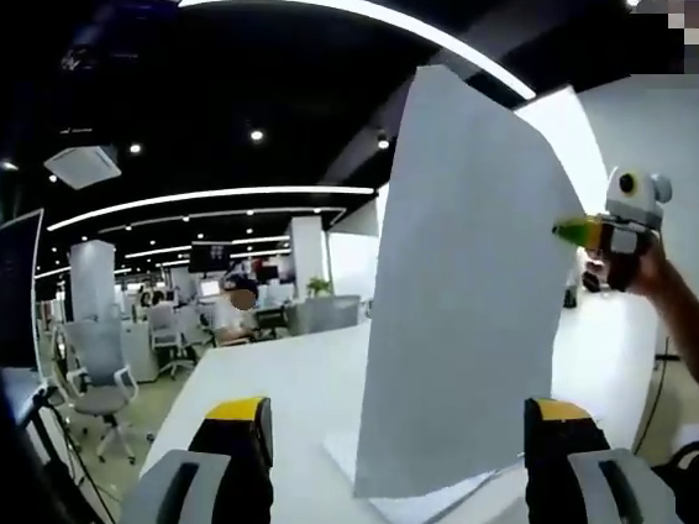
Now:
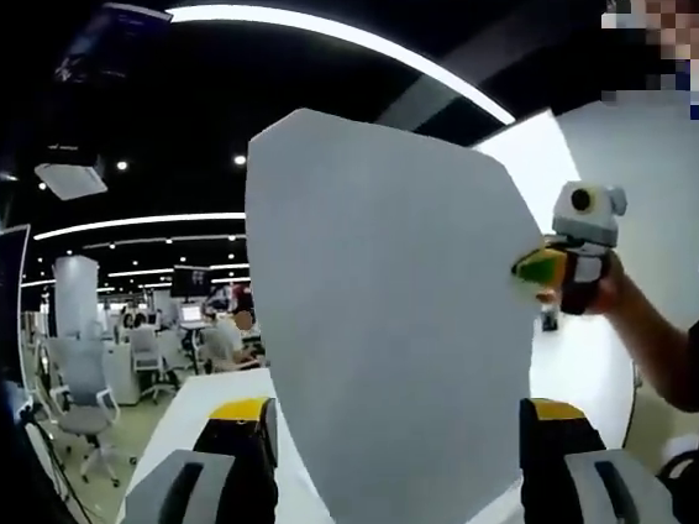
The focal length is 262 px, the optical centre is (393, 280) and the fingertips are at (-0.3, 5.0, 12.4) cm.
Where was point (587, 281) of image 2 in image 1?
[623, 252]
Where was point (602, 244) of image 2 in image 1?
[643, 224]
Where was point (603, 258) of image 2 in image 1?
[640, 235]
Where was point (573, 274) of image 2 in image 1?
[609, 244]
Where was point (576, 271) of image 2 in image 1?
[611, 241]
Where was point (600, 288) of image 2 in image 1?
[642, 267]
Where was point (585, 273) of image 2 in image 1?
[620, 244]
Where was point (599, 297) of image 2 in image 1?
[641, 276]
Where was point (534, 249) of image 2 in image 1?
[574, 216]
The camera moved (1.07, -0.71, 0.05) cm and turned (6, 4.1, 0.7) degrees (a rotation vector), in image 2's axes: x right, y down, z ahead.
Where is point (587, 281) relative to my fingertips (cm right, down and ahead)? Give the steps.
Same point in image 1: (623, 252)
Lens distortion: too large to triangulate
Depth by eye ≈ 19.0 cm
Right of the camera ≈ 17.6 cm
Down from the camera ≈ 0.1 cm
Offset = (right, down, depth) − fingertips = (17.6, 0.1, 19.0) − (-0.3, 5.0, 12.4) = (17.9, -4.9, 6.6) cm
Is that point where the fingertips would close? no
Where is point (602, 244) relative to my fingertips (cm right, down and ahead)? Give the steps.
Same point in image 1: (643, 224)
Lens distortion: too large to triangulate
Depth by eye ≈ 21.5 cm
Right of the camera ≈ 22.6 cm
Down from the camera ≈ -3.9 cm
Offset = (right, down, depth) − fingertips = (22.6, -3.9, 21.5) − (-0.3, 5.0, 12.4) = (22.9, -8.9, 9.1) cm
Is that point where the fingertips would close? no
